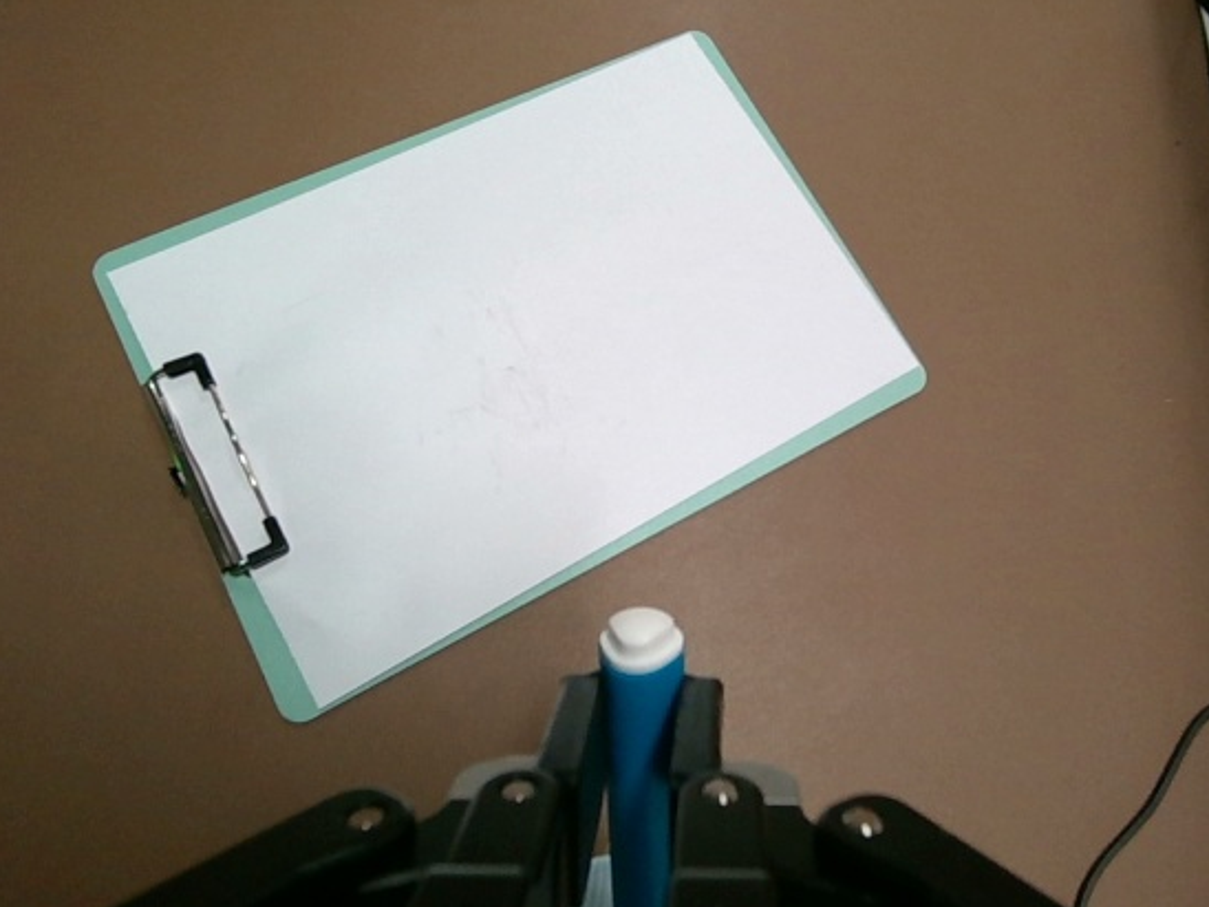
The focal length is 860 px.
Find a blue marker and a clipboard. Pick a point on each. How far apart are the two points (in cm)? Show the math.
Blue marker: at (640, 645), depth ≈ 15.1 cm
Clipboard: at (508, 340), depth ≈ 38.2 cm
Offset across the image ≈ 10.7 cm
Depth offset = 38.2 - 15.1 = 23.1 cm
Distance = √(offset across the image² + depth offset²) = √(10.7² + 23.1²) = 25.5 cm
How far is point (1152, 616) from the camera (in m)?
0.383
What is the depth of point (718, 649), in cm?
35.6
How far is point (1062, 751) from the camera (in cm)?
36.1
